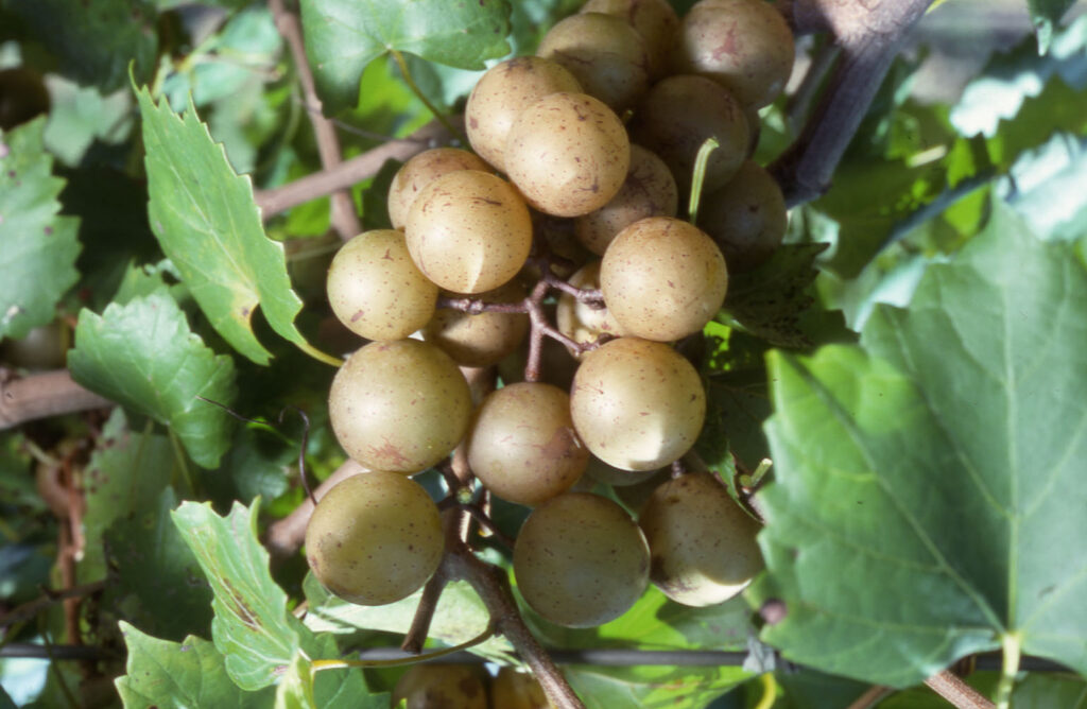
Depth reading at the unripe green fruit at (374, 538)?
about 21.8 centimetres

Checking: how far is the green leaf at (216, 231) from my camera right now?
about 25.5 centimetres

Looking at the picture, what's the actual width of the unripe green fruit at (374, 538)?
about 2.4 centimetres

Does the green grape at (399, 405) measure wider than 1.1 centimetres across? (yes/no)
yes

